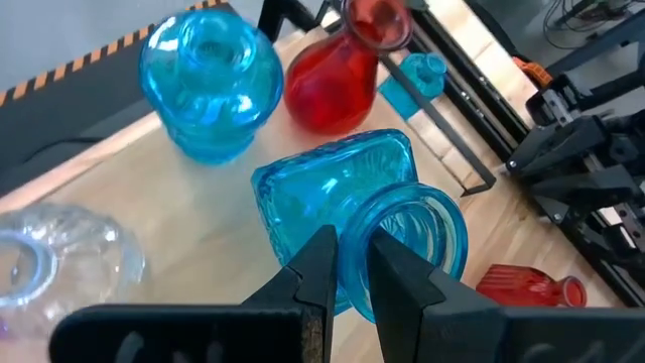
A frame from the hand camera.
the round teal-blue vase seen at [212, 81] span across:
64 millimeters
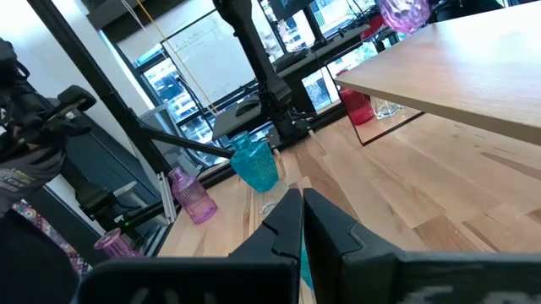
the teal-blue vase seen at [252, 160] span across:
87 millimeters
